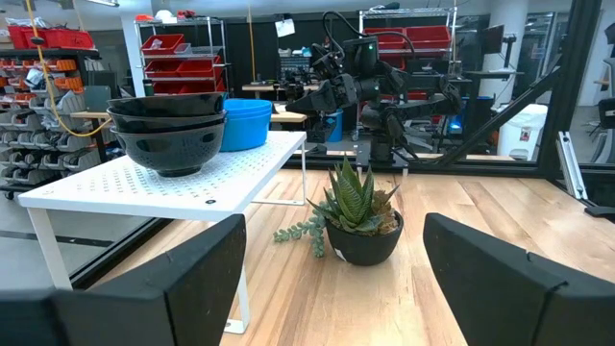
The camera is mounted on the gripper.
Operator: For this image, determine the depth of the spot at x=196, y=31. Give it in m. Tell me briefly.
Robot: 4.50 m.
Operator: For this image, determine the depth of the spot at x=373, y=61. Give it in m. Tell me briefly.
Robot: 0.65 m.
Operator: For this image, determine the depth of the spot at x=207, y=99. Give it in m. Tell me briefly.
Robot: 0.30 m.
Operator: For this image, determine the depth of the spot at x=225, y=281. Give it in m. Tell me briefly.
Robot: 0.09 m.
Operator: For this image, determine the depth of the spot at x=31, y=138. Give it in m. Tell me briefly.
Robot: 2.61 m.
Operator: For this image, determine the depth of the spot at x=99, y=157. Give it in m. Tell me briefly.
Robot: 2.78 m.
